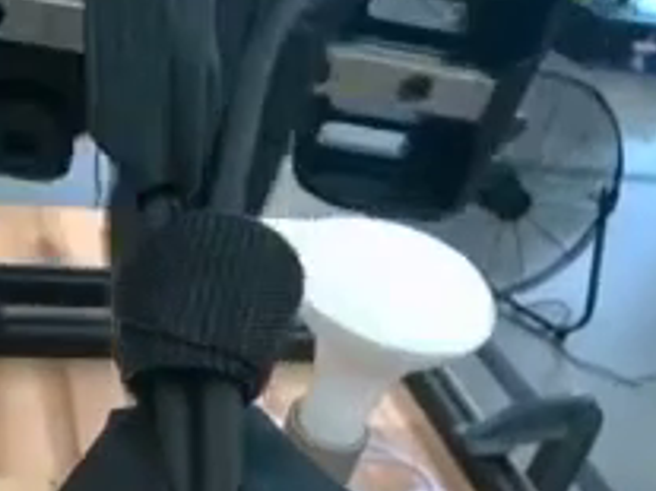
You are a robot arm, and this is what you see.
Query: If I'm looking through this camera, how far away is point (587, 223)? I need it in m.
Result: Around 2.581 m.
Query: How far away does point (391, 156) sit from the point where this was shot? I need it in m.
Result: 0.221 m from the camera.
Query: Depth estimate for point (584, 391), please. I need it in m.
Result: Roughly 2.428 m from the viewpoint.
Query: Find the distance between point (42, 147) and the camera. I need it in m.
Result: It's about 0.199 m away.
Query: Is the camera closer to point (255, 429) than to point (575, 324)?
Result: Yep.
